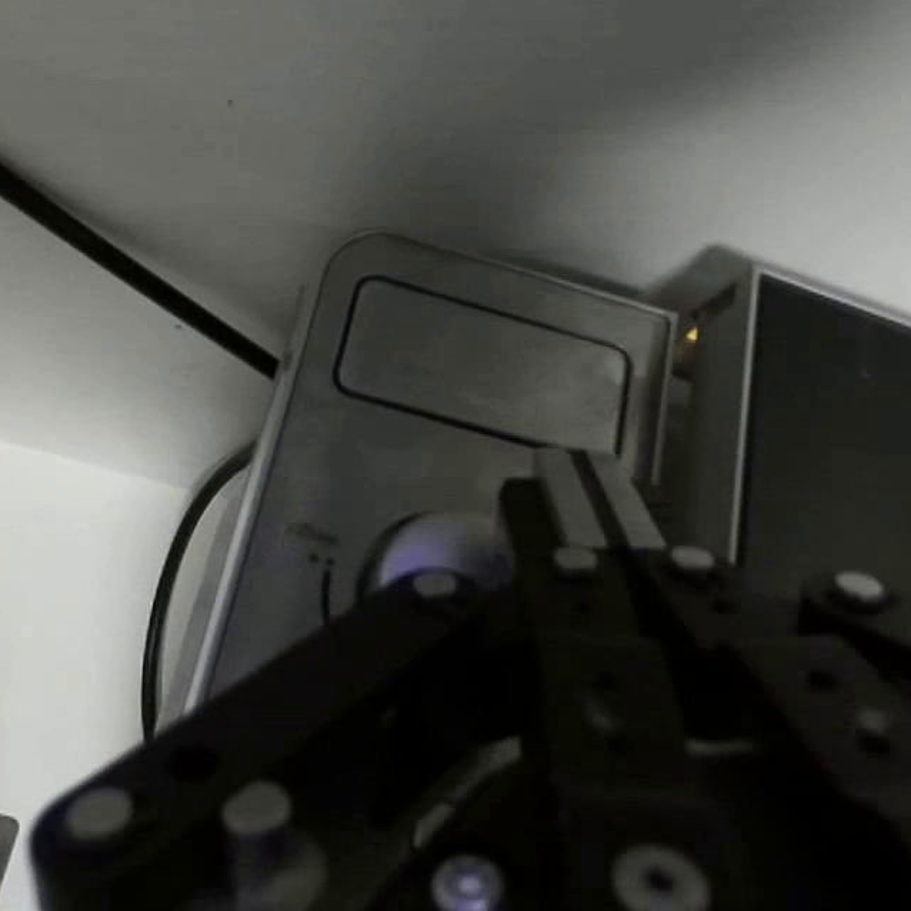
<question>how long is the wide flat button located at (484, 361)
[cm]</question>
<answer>roughly 6 centimeters</answer>
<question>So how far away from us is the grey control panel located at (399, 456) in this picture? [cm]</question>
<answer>roughly 19 centimeters</answer>
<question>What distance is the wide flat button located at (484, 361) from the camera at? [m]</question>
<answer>roughly 0.20 meters</answer>
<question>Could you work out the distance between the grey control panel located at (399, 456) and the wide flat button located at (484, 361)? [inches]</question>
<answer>roughly 1 inch</answer>
